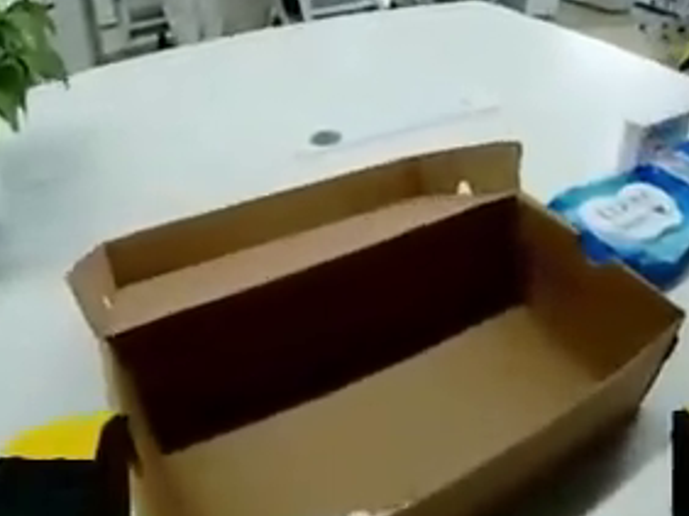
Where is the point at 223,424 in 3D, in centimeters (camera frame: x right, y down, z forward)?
(-8.0, 10.9, 31.9)

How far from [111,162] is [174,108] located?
16.7 centimetres

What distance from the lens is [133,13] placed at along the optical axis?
8.933 ft

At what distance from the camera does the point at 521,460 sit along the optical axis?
0.709 ft

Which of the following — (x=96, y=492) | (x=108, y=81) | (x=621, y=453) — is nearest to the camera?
(x=96, y=492)

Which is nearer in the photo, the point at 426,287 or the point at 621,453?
the point at 621,453

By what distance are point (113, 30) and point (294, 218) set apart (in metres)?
3.18

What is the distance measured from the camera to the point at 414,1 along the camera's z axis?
3175 mm

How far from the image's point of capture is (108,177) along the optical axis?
586mm

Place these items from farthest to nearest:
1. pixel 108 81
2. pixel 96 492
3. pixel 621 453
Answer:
1. pixel 108 81
2. pixel 621 453
3. pixel 96 492

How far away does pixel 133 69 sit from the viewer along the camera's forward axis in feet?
3.04

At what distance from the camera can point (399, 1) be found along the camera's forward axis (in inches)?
128.91

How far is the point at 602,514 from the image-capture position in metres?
0.25

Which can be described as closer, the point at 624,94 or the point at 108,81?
the point at 624,94

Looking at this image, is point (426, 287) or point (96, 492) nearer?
point (96, 492)

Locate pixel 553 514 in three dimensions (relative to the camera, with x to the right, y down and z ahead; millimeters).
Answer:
(113, 151, 253)

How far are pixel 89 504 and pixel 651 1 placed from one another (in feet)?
17.35

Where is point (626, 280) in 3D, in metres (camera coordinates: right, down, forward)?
(0.165, 0.017, 0.273)

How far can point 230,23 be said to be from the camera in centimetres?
284.8

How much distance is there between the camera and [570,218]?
407mm

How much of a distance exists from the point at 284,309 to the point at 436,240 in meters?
0.11

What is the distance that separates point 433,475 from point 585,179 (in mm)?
377

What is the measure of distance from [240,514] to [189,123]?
0.56 m
